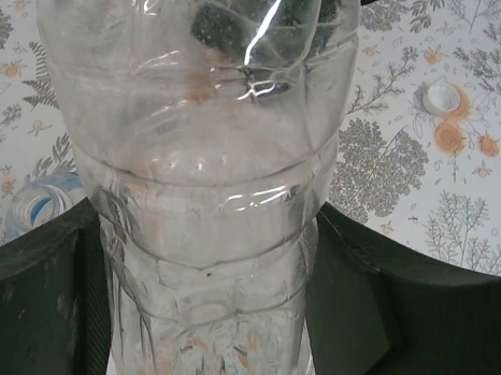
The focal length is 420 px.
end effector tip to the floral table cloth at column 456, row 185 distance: 34 cm
